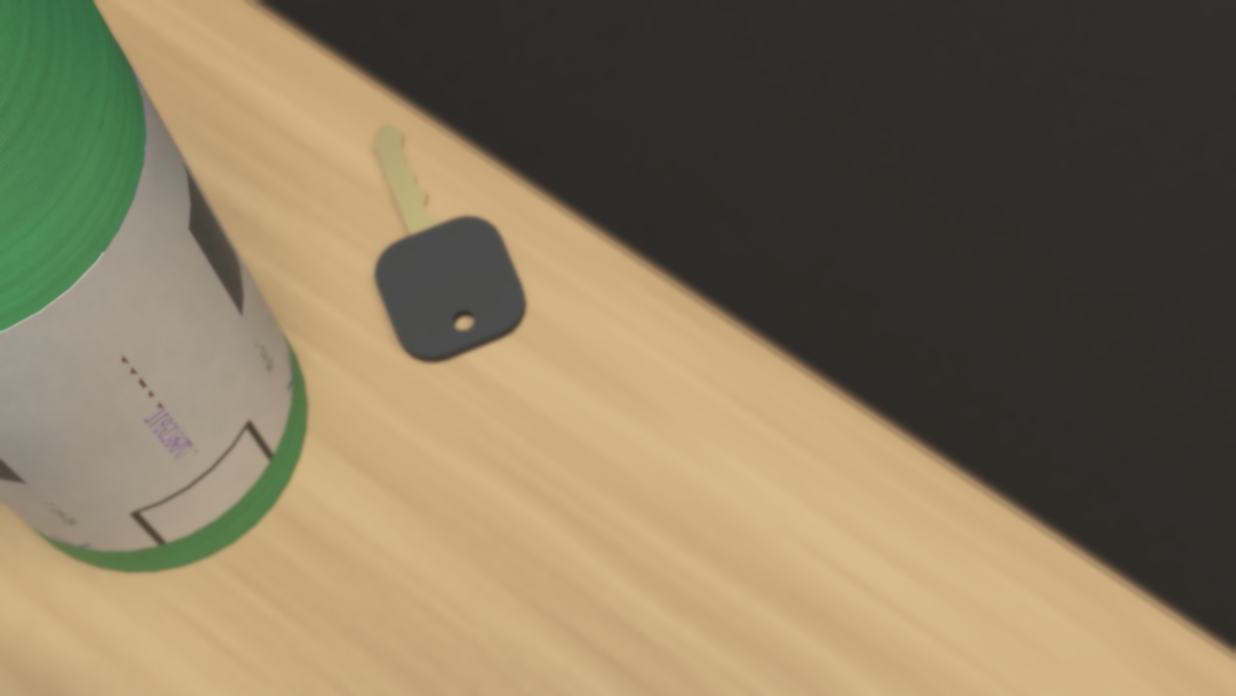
Operator: How far away does the key at column 443, row 272 sit from the point where this was shot? In mm, please. Roughly is fine. Write numbers in words.
Robot: Four hundred nine millimetres.
Operator: Range to the surface at column 769, row 83? In mm, please. Roughly is fine. Write numbers in words.
Robot: Seven hundred sixty-seven millimetres.
Operator: camera to the surface at column 1058, row 530 distance pls
In mm, please. Roughly is fine. Write numbers in words.
Robot: Nine hundred fifty-four millimetres.
